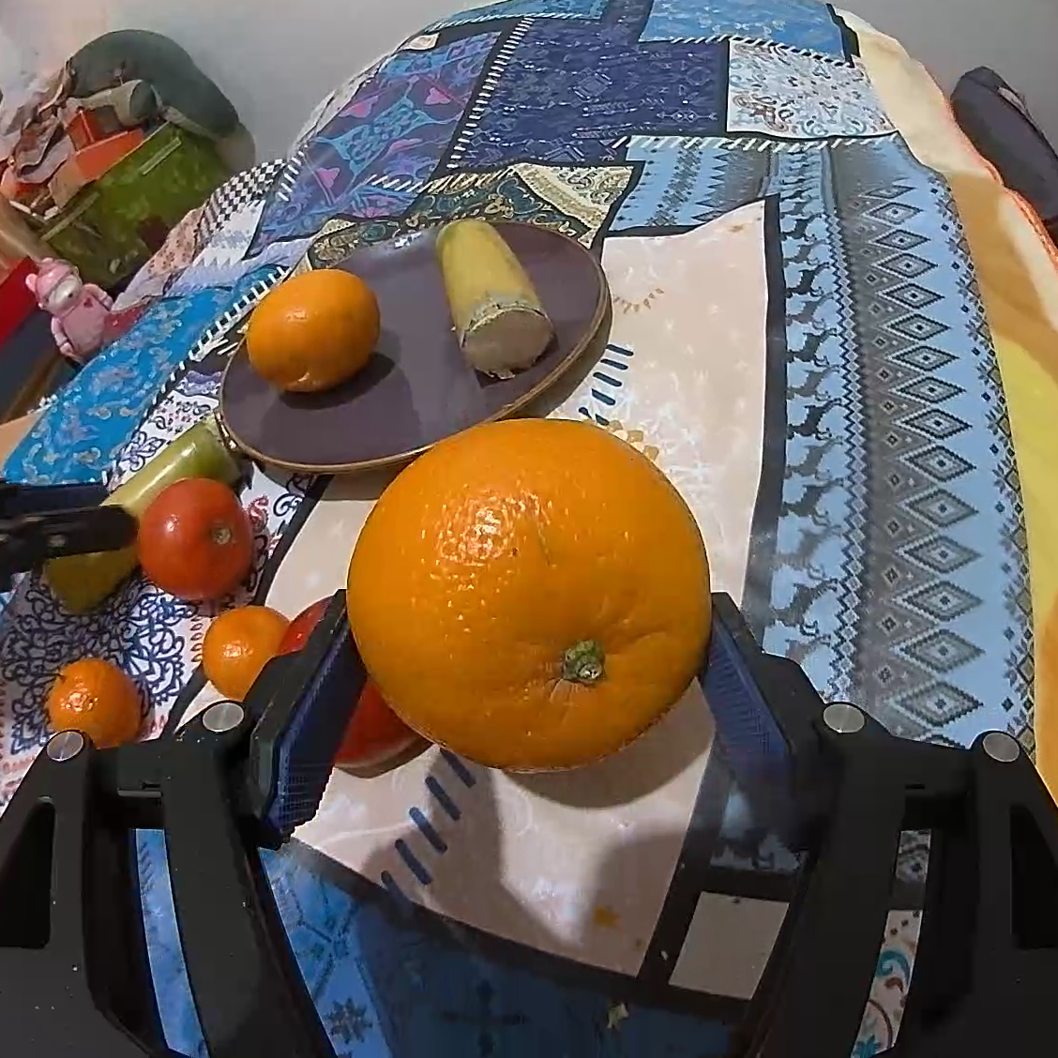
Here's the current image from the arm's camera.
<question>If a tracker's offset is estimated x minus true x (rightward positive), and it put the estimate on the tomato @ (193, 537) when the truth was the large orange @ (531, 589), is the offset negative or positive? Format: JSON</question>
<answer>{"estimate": "negative"}</answer>
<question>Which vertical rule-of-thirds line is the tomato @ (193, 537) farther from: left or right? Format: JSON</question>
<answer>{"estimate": "right"}</answer>
